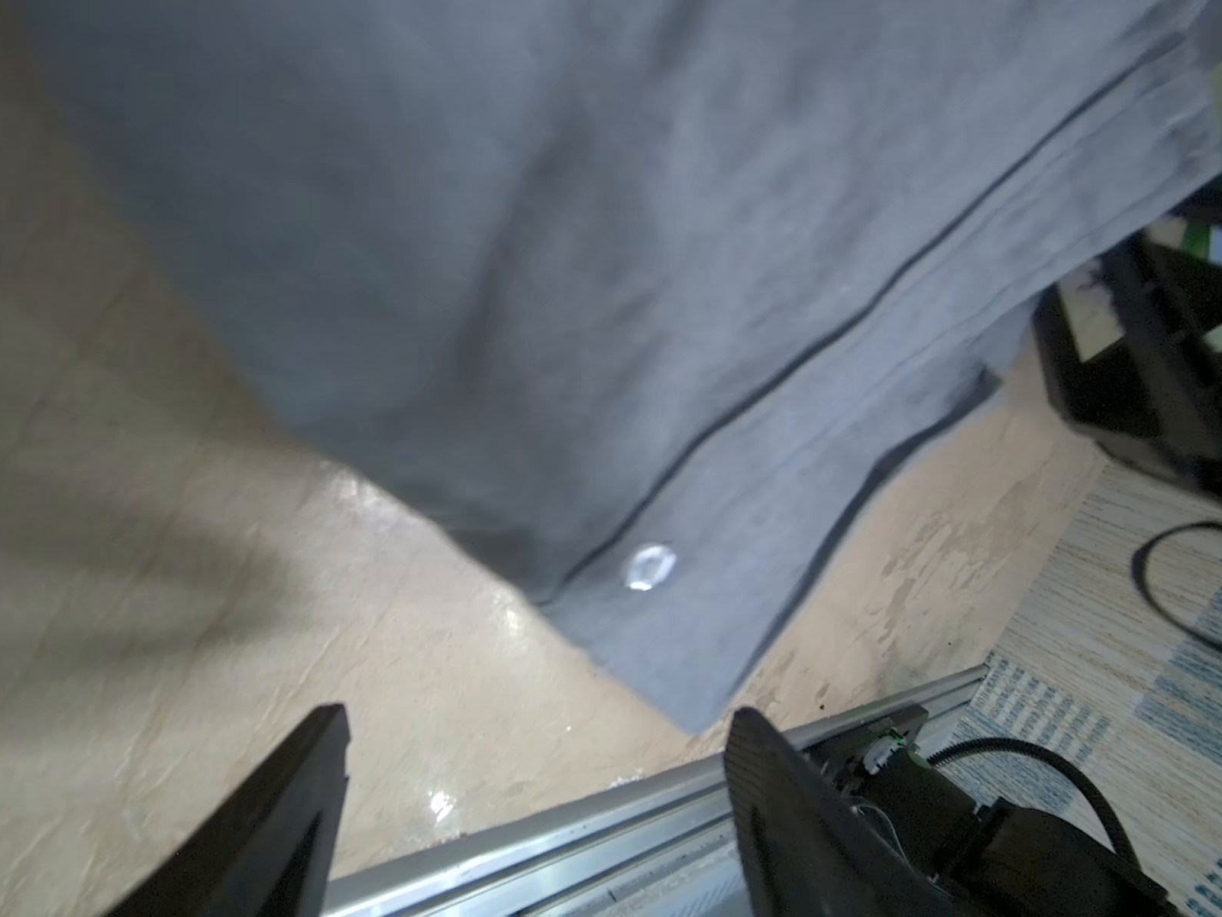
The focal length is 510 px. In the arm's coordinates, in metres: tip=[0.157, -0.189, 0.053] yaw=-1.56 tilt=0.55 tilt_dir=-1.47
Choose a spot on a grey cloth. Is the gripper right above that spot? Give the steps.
Grey cloth: pixel (618, 265)
Where the gripper would land: (437, 596)
Error right in the picture ≈ 0.029 m
Error up in the picture ≈ 0.075 m
Picture right, in the arm's axes = (cos(yaw), sin(yaw)) = (cos(-1.56), sin(-1.56)) = (0.011, -1.000)
Picture up, in the arm's axes = (-sin(yaw), cos(yaw)) = (1.000, 0.011)
Move = error right · picture right + error up · picture up = 0.029 · (0.011, -1.000) + 0.075 · (1.000, 0.011) = (0.075, -0.028) m
New position = tip + move = (0.157, -0.189) + (0.075, -0.028) = (0.232, -0.217) m
Length of the move = √(0.075² + (-0.028)²) = 0.080 m
Lined up (within 0.02 m)? 0.080 ≥ 0.02, so no
